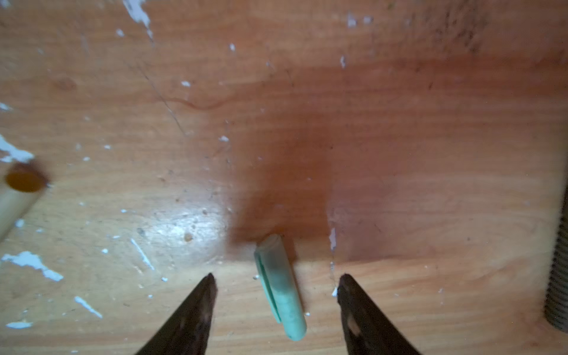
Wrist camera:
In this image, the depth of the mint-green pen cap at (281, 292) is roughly 103 mm.
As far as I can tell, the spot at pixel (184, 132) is 93 mm from the camera.
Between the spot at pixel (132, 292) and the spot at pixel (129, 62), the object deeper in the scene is the spot at pixel (132, 292).
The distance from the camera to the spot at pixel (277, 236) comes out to 102 mm.
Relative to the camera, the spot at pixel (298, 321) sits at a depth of 109 mm.
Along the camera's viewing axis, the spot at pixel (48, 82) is 87 mm out.
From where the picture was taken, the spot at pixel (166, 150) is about 96 mm away.
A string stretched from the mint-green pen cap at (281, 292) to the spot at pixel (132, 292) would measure 88 mm.
